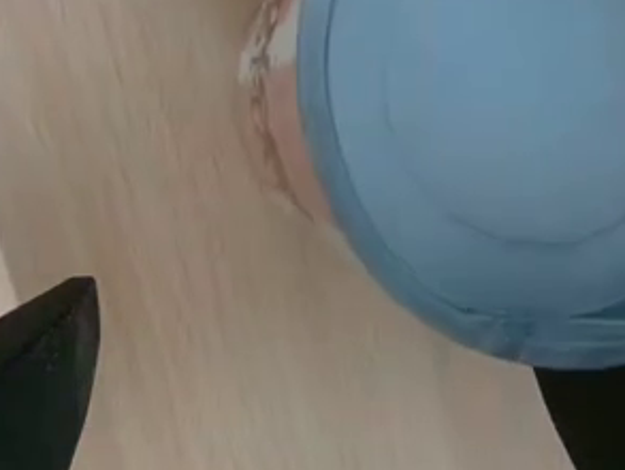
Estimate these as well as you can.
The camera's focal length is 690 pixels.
Guess how far the pale blue-topped tin can @ (572, 75) is from the lens.
A: 3.3 in
B: 2.0 in
A
Guess how far the surface at (9, 1) is from the lens.
A: 2.8 in
B: 1.9 in
C: 5.9 in
D: 4.1 in
C
Guess how far the surface at (139, 216) is from the lens.
A: 0.7 in
B: 1.5 in
C: 3.1 in
D: 6.5 in
D
